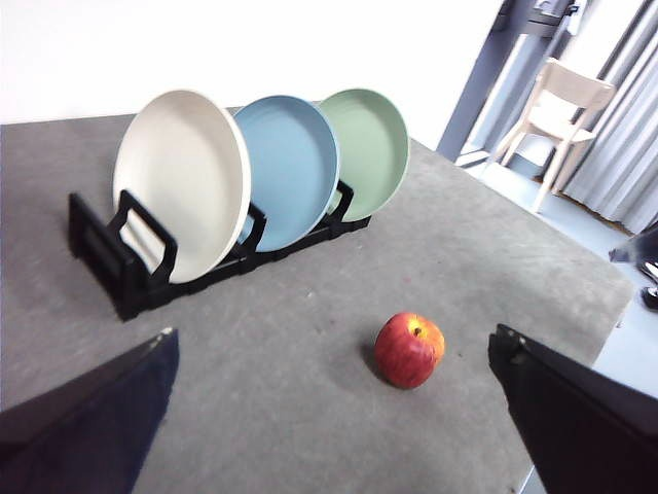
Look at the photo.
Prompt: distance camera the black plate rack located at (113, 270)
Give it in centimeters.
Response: 46.5 centimeters from the camera.

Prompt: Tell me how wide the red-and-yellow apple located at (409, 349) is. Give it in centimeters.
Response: Maybe 6.8 centimeters.

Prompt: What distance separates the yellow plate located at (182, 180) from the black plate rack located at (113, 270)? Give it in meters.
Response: Straight line: 0.127 meters.

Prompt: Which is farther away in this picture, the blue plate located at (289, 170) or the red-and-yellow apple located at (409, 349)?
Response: Farther: the blue plate

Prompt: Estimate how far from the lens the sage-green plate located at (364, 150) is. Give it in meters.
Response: Depth: 0.701 meters.

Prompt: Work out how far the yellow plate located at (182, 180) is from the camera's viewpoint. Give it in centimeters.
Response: That's 53.0 centimeters.

